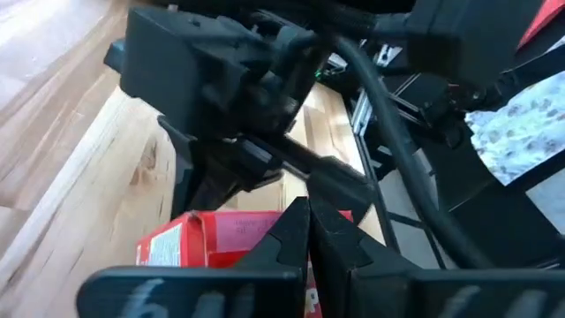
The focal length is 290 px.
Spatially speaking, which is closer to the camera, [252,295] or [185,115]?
[252,295]

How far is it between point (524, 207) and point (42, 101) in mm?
2046

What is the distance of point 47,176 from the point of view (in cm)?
19.4

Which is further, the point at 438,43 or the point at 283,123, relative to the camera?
the point at 283,123

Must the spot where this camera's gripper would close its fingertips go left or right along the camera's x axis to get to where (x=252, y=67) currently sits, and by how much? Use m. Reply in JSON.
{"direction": "left", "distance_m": 0.022}

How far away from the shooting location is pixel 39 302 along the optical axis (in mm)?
154

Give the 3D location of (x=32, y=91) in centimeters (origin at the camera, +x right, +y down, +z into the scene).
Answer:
(-20.1, -5.6, 22.6)

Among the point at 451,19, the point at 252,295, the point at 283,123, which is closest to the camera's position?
the point at 252,295

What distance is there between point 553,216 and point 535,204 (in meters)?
0.10

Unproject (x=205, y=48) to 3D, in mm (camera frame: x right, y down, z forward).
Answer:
(-28, -40, 101)

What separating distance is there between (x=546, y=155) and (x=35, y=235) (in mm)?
2031

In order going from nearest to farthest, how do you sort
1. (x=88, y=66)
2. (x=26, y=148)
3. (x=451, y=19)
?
(x=451, y=19)
(x=26, y=148)
(x=88, y=66)

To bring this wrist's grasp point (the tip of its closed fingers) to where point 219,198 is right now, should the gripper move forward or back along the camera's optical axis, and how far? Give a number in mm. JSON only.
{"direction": "forward", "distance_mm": 69}

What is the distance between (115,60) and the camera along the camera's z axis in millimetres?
172

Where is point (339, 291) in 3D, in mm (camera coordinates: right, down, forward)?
(13, 31, 67)

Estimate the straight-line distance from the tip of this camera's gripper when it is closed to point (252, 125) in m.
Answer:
0.06

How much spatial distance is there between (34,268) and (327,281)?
177mm

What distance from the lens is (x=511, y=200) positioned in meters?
1.62

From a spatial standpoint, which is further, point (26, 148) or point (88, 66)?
point (88, 66)

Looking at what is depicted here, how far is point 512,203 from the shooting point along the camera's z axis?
162.0cm

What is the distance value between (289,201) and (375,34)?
0.20m

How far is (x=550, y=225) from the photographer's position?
1.44 m

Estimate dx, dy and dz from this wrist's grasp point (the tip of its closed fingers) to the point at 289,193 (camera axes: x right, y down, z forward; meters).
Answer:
(-0.005, 0.015, 0.196)

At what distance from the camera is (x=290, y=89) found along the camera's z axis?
14.9 cm

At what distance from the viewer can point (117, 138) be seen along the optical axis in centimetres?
24.0

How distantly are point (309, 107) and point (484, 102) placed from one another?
0.34 meters

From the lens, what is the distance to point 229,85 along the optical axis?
105 mm
